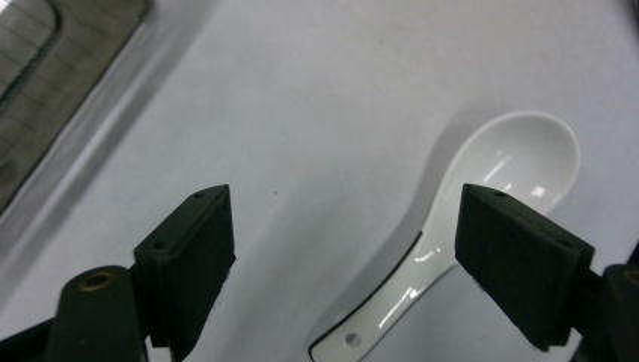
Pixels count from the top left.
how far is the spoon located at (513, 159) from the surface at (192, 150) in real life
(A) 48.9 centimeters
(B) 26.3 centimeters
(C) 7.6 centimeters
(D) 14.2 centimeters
(D) 14.2 centimeters
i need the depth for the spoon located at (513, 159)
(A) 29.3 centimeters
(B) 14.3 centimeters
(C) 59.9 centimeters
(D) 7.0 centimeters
(B) 14.3 centimeters
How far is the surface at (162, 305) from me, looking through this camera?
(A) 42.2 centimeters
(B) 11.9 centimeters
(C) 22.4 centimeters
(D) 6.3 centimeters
(D) 6.3 centimeters
